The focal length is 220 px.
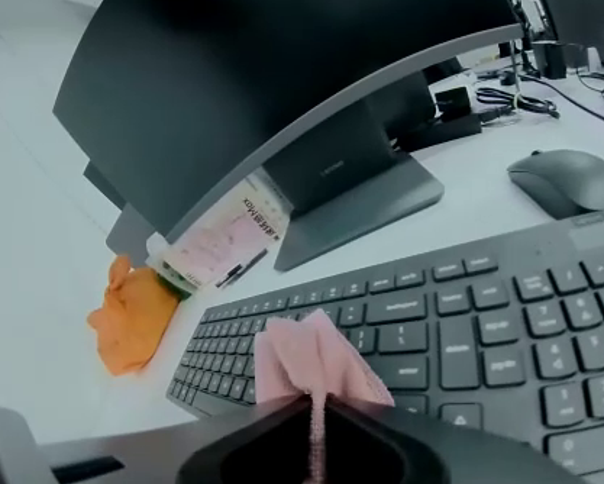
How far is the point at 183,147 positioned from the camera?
10.15 inches

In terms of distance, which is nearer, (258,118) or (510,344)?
(510,344)

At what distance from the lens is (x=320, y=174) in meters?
0.32

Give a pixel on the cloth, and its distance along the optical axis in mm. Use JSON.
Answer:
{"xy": [310, 363], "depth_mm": 96}

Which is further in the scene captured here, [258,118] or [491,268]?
[258,118]

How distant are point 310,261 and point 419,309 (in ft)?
0.53

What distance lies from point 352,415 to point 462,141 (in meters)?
0.36

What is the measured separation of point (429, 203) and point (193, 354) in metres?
0.31

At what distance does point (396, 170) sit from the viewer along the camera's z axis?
28.2cm

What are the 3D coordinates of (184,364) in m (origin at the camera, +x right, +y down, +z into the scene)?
(-0.147, 0.142, 0.223)

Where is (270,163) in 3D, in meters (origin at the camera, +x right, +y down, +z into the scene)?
(-0.047, -0.117, 0.325)

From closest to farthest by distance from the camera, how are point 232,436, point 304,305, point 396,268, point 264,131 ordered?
1. point 232,436
2. point 396,268
3. point 304,305
4. point 264,131

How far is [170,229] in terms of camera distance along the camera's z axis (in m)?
0.33

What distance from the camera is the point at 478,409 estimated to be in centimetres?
5.3

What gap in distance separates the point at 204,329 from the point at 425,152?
39.6 cm

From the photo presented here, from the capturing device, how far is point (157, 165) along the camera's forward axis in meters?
0.27

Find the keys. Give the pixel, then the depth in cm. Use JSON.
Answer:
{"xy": [504, 368], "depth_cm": 5.8}

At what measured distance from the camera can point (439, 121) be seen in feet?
0.95

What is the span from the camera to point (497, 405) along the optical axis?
0.05 metres

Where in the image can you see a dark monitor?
(286, 52)
